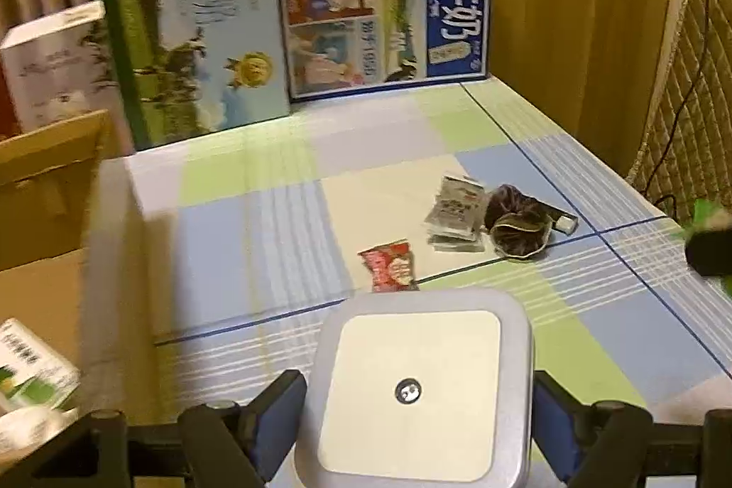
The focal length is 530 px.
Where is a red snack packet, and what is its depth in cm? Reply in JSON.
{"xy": [389, 267], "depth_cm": 40.5}
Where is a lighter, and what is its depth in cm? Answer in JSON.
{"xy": [563, 221], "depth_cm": 46.5}
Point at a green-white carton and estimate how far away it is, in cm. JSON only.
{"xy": [20, 373], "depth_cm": 28.6}
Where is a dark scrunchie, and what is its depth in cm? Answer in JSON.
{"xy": [517, 228], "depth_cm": 42.2}
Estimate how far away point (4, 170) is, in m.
0.36
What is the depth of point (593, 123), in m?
1.02
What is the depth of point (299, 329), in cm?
37.9
